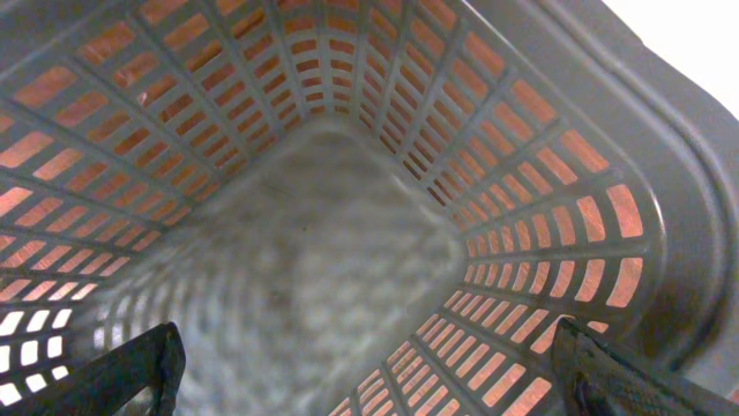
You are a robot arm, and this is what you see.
the grey basket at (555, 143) horizontal side vs hand ... right
the grey basket vertical misalignment, end effector frame ... 1.8 cm up
TCP to the grey basket along tool axis ... 11.8 cm
